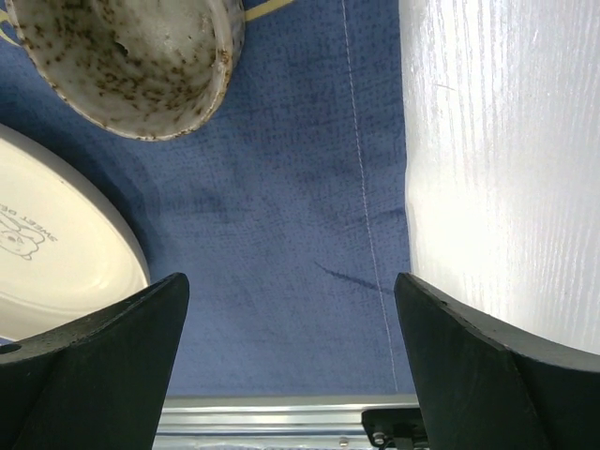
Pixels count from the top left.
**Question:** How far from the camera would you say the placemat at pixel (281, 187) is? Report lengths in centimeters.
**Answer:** 18.6 centimeters

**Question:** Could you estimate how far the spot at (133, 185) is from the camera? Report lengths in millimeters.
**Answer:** 201 millimeters

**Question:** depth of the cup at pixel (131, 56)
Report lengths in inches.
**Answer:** 6.1 inches

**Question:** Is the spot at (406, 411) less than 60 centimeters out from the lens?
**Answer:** yes

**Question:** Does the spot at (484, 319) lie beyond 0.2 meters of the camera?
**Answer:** no

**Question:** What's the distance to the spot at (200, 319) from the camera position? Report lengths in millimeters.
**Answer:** 281 millimeters

